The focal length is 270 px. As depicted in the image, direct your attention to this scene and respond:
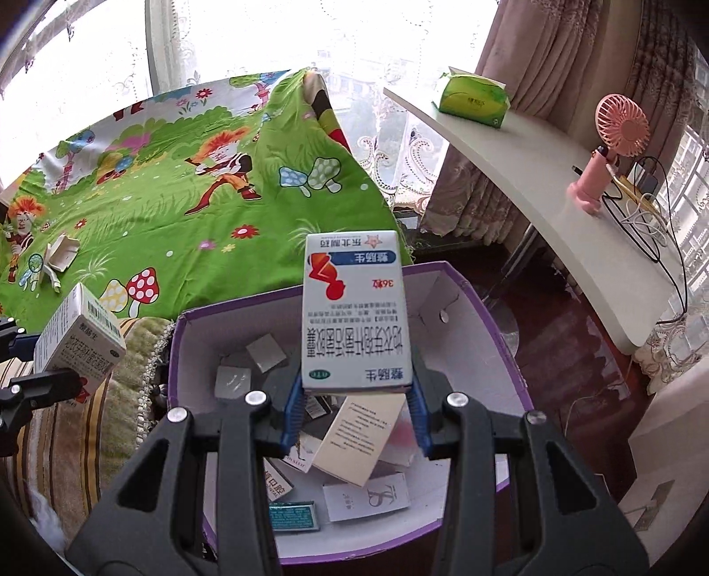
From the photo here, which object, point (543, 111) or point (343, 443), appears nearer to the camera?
point (343, 443)

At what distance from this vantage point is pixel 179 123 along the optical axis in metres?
0.468

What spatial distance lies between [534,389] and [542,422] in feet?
3.786

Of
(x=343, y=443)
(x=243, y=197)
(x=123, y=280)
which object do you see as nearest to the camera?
(x=343, y=443)

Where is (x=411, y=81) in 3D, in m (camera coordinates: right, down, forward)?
(0.145, -0.538, 0.607)

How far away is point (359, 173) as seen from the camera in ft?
1.114

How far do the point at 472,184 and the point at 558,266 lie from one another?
2.310 feet

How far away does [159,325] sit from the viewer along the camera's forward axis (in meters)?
0.213

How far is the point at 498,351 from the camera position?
0.243 meters

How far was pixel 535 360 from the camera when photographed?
0.980m

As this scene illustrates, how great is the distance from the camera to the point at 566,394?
2.852 ft

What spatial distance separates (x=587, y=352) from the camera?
1.004 m

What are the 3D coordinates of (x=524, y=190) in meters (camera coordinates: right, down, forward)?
(0.199, -0.102, 0.273)

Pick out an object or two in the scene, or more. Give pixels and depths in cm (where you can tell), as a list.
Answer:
- matching white medicine box [355, 310]: 10.3 cm
- white shelf [554, 191]: 29.3 cm
- pink fan [612, 146]
- green tissue pack [474, 95]: 38.2 cm
- purple storage box [479, 310]: 26.8 cm

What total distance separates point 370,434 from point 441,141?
0.936 meters

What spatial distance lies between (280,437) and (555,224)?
30.9 cm

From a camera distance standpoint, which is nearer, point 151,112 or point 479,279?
point 151,112

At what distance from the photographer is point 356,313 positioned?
0.335 ft
